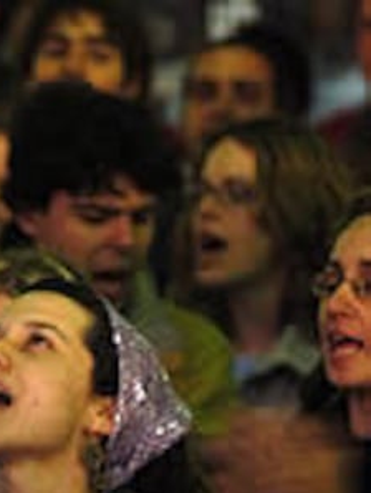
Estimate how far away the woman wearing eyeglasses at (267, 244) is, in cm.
768.0
